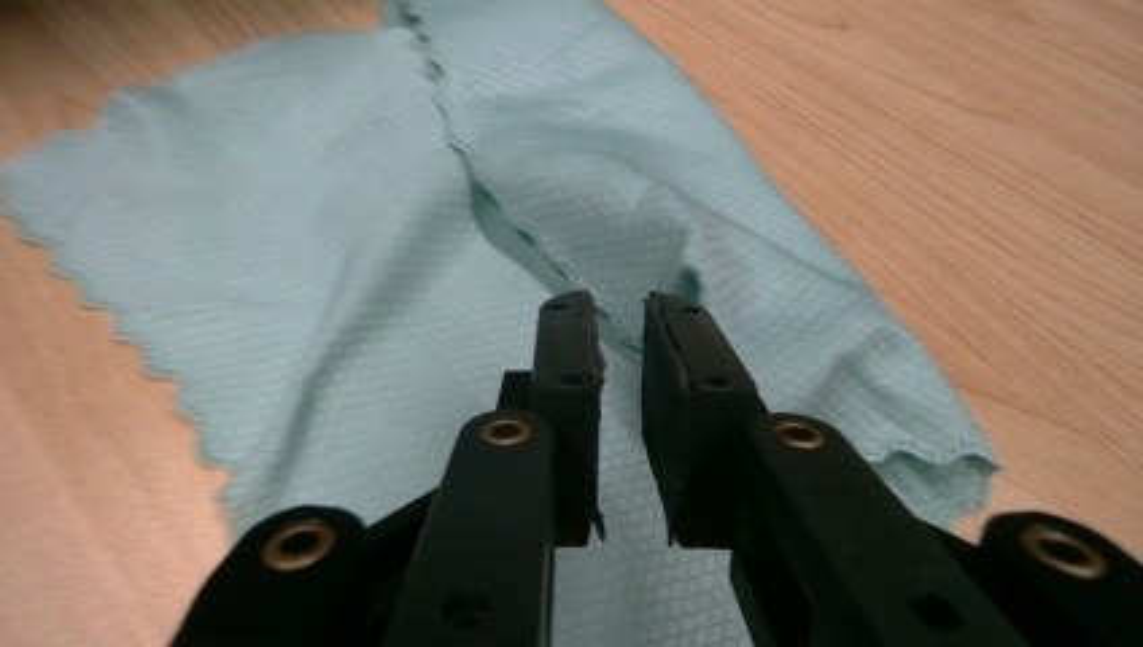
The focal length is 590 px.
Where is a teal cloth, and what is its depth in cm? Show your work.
Pixel: (322, 208)
Edges: (236, 519), (745, 151)
Span in pixels = √((745 − 236)² + (519 − 151)²) = 628 px
Real span ≈ 15.8 cm
Distance = focal length × real span ÷ span in pixels = 590 × 15.8 ÷ 628 = 14.8 cm
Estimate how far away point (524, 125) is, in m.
0.170
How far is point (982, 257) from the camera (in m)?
0.168
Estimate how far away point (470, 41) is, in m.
0.188
